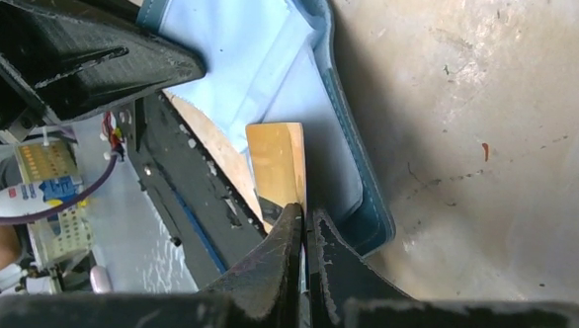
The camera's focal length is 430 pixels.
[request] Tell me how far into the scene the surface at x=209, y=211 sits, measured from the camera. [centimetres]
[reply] 29.9 cm.
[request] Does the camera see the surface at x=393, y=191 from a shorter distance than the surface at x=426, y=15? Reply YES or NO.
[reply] NO.
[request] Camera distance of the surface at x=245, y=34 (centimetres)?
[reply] 17.7 cm.
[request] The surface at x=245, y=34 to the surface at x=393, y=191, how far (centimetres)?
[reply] 8.8 cm.
